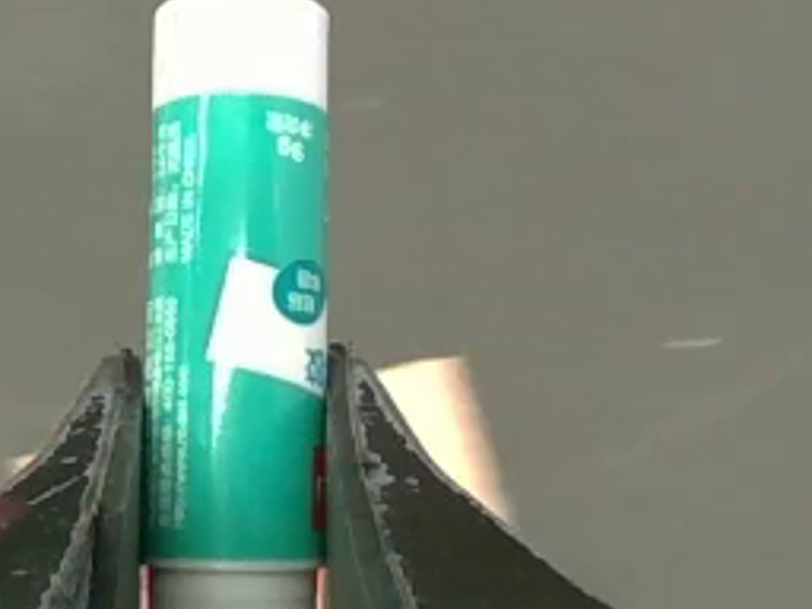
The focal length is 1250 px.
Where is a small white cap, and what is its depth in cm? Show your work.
Position in the image: (220, 36)
Edges: (153, 45), (325, 45)
Size in pixels = 325 - 153 = 172 px
Physical size: about 1.9 cm
Depth = focal length * physical size / size in pixels = 1250 * 1.9 / 172 = 13.8 cm
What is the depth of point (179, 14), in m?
0.140
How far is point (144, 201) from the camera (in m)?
0.475
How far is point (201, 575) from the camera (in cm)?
12.5
